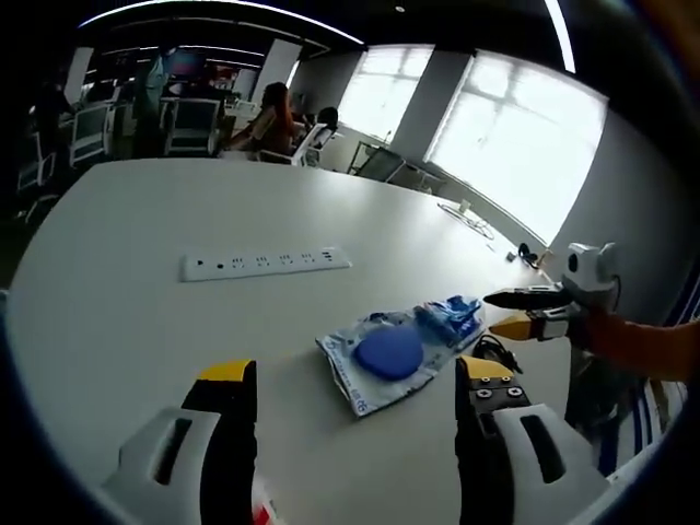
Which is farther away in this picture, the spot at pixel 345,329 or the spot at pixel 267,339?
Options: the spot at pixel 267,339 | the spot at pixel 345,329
the spot at pixel 345,329
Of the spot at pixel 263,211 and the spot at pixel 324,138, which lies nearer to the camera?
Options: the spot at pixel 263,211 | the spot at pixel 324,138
the spot at pixel 263,211
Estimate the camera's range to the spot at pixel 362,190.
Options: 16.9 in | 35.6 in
35.6 in
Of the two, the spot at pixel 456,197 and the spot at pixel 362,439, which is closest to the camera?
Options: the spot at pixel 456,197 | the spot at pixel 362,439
the spot at pixel 362,439
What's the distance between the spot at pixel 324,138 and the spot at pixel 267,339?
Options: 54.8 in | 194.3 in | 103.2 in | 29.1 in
103.2 in
